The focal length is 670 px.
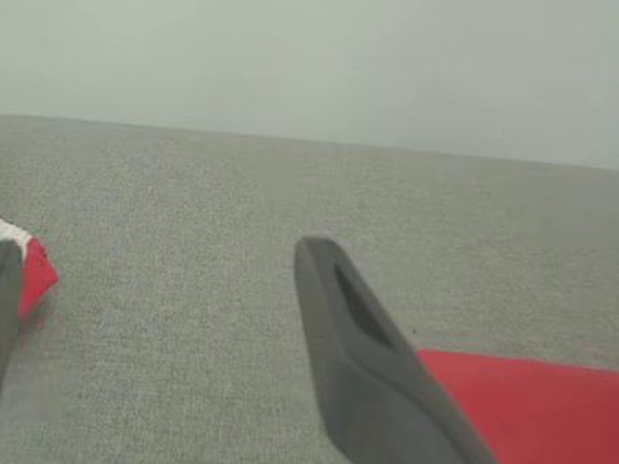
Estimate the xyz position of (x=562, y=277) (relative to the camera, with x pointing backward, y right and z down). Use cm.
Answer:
(-34.1, 11.5, 2.2)

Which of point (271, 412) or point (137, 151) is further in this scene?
point (137, 151)

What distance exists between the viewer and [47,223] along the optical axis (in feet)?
1.042

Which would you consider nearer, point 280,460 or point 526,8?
point 280,460

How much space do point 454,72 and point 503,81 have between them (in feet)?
0.139

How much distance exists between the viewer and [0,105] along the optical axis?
1.926ft

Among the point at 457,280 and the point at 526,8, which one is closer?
the point at 457,280

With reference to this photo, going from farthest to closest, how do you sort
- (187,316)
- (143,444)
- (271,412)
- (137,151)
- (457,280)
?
1. (137,151)
2. (457,280)
3. (187,316)
4. (271,412)
5. (143,444)

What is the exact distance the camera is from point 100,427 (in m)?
0.220

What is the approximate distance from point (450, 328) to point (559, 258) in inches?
3.66

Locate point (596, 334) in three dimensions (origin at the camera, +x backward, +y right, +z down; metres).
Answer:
(-0.307, 0.117, 0.043)

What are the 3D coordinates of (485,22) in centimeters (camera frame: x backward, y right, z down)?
(-59.9, 14.2, -17.4)

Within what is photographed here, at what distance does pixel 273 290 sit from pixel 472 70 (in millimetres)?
392

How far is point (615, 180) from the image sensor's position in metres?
0.465

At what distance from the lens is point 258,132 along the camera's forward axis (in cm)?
62.4

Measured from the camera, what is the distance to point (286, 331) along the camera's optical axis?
274 mm

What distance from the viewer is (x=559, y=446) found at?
24.1cm

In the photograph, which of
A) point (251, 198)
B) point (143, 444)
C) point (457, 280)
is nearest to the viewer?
point (143, 444)

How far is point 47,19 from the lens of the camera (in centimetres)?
55.6

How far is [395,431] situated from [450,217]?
1.021ft

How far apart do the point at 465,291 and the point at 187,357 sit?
133 millimetres

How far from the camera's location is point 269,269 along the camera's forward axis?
308 millimetres

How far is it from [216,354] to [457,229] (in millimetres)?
162
